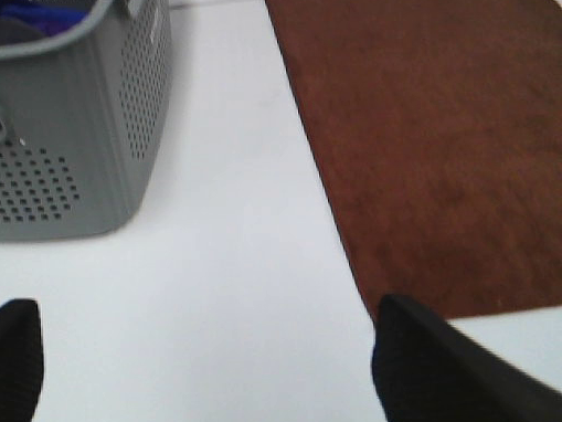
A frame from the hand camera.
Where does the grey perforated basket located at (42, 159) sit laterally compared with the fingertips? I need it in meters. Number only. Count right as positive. -0.11
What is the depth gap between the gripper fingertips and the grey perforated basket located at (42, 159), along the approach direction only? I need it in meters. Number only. 0.27
